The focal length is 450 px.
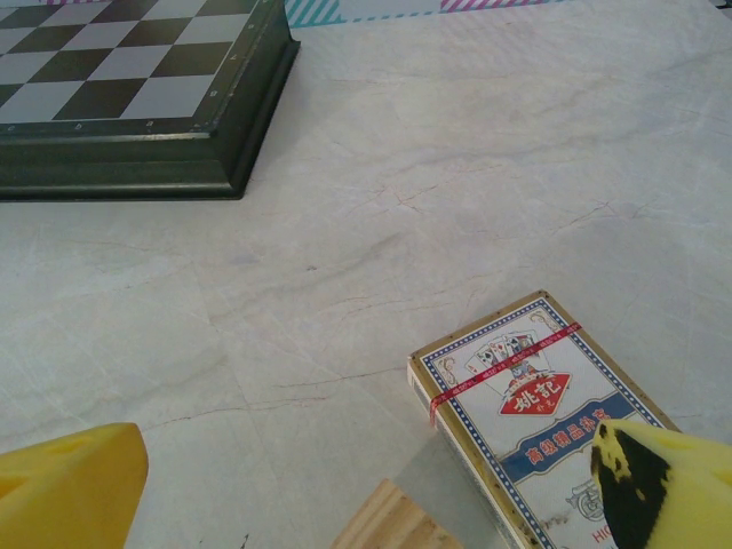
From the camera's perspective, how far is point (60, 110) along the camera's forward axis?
0.24 meters

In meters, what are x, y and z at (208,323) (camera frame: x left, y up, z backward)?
(0.066, -0.020, -0.195)

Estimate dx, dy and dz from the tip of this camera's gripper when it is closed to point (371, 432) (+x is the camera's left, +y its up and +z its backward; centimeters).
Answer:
(-0.2, -2.1, -6.6)

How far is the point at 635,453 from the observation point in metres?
0.08

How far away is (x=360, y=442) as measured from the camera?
15.7 centimetres

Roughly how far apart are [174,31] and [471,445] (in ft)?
1.00

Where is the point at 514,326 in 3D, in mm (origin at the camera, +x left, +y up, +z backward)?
(-54, -18, -159)

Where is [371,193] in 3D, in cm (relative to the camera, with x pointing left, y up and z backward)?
(-0.6, 4.3, -23.7)

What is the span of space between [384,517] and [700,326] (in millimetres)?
141

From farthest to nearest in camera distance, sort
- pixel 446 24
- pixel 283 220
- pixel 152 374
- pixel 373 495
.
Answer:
pixel 446 24, pixel 283 220, pixel 152 374, pixel 373 495

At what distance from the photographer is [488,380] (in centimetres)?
14.7

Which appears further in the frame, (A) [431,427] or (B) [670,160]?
(B) [670,160]

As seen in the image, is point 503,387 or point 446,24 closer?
point 503,387

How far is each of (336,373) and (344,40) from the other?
0.937 feet

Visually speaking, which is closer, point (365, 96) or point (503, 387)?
point (503, 387)

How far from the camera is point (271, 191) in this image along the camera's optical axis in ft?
0.81

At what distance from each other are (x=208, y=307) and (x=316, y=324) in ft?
0.17

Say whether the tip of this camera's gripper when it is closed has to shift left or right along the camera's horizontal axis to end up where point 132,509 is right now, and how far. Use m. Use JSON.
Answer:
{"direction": "left", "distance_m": 0.047}

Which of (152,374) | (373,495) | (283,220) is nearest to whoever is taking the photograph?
(373,495)

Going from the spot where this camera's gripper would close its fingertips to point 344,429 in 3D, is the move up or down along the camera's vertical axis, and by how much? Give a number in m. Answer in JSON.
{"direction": "down", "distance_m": 0.020}

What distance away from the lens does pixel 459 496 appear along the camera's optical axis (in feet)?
0.47

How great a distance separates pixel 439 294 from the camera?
7.60 inches

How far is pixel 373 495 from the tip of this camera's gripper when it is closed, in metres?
0.06

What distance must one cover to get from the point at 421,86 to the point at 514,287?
0.17 meters

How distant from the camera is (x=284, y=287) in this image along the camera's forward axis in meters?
0.20

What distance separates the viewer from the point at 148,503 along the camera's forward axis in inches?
5.96

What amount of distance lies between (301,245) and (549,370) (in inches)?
4.89
